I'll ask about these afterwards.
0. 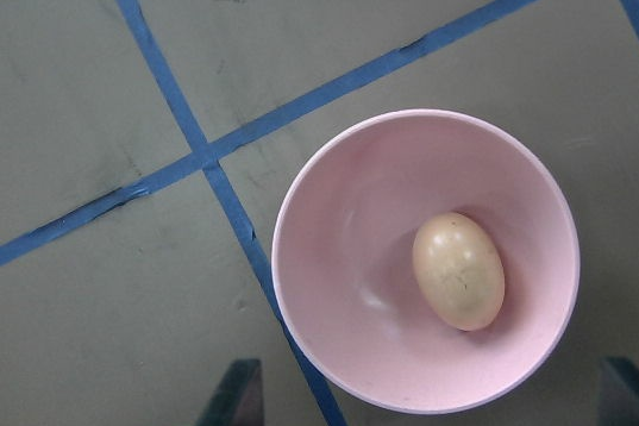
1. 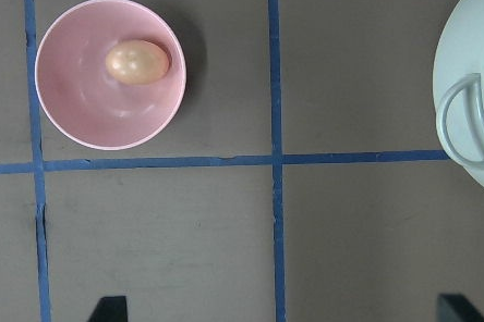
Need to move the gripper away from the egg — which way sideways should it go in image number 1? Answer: right
